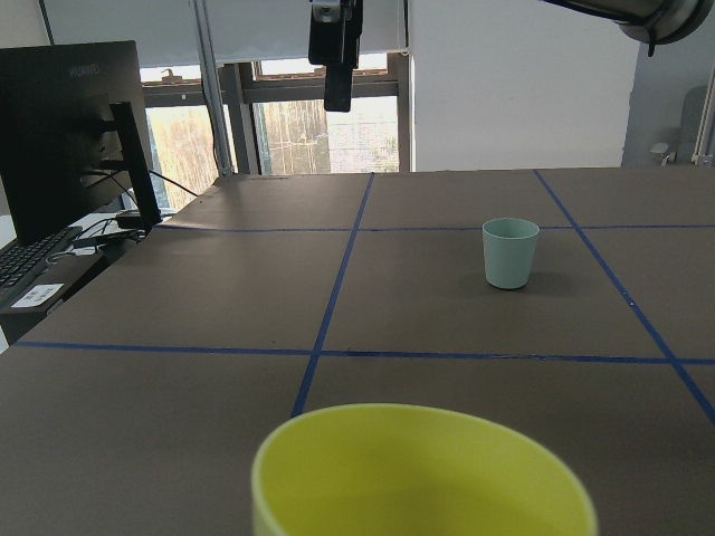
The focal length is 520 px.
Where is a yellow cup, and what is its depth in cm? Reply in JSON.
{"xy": [361, 469], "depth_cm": 15.1}
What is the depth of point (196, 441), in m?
0.498
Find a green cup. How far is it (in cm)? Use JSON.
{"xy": [509, 237], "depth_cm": 75.6}
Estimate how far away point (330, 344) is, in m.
0.635
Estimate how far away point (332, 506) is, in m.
0.148
